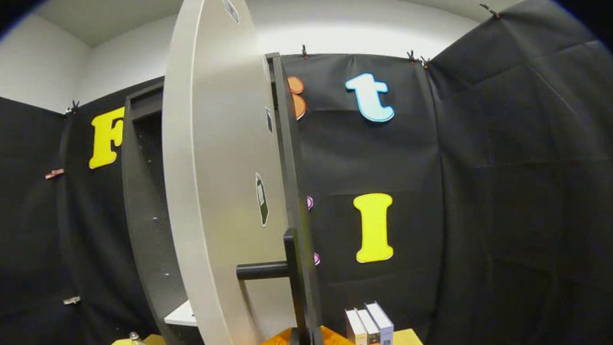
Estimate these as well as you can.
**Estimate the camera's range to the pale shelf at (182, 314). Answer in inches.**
about 17.9 inches

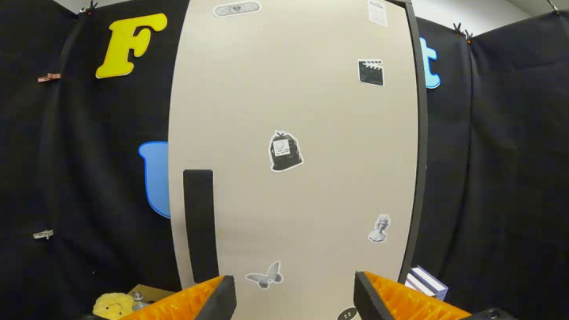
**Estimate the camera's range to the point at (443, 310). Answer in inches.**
about 3.2 inches

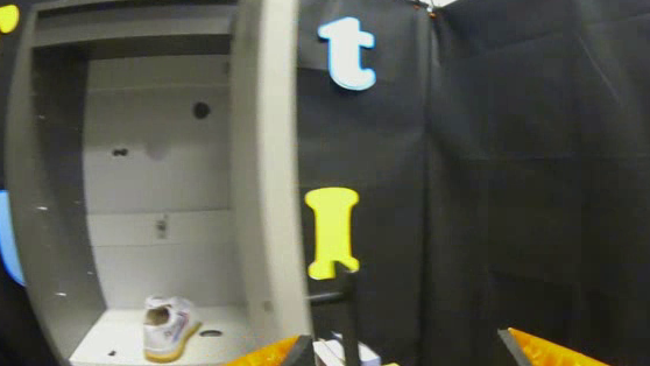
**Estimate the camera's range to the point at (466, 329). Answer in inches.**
about 36.3 inches

